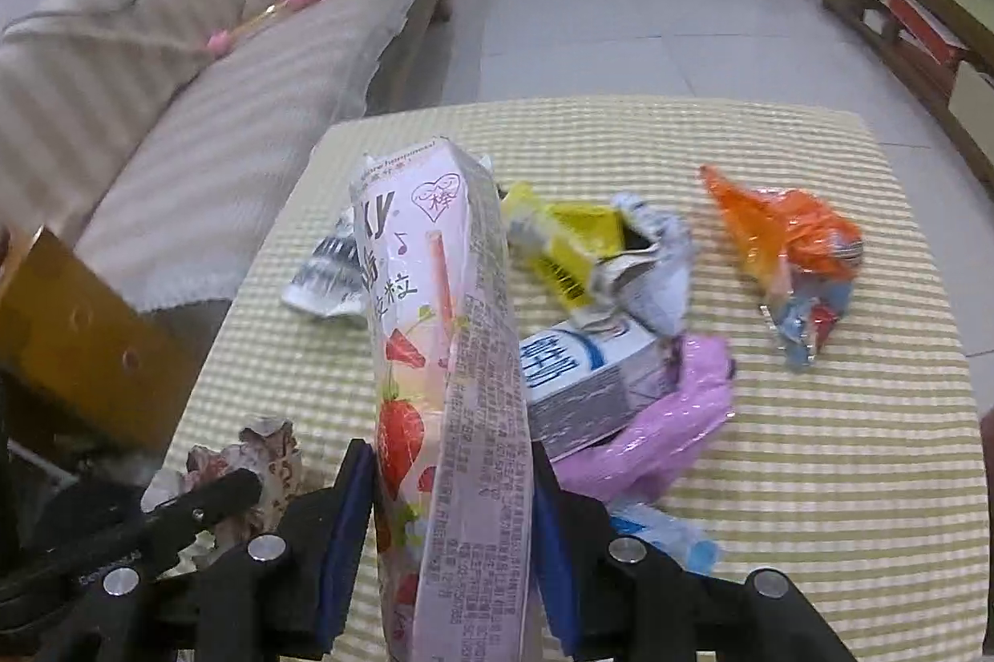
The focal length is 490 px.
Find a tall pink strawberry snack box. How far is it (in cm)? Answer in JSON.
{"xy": [452, 437], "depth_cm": 9.7}
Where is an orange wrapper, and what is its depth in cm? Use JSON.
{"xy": [789, 245], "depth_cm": 21.1}
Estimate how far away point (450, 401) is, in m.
0.101
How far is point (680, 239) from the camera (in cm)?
23.3
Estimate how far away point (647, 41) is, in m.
1.250
